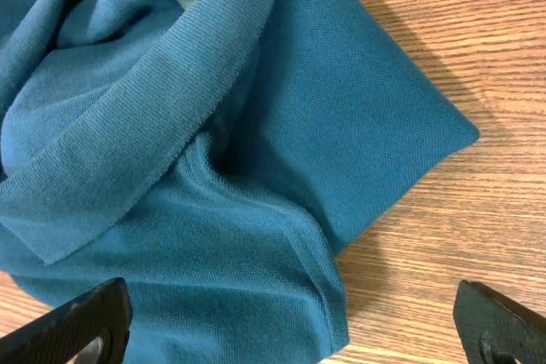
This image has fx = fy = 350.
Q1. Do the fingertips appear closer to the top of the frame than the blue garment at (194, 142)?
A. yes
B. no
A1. B

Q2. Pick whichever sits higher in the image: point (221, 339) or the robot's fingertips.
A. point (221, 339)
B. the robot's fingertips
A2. B

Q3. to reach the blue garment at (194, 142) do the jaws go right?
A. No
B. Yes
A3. A

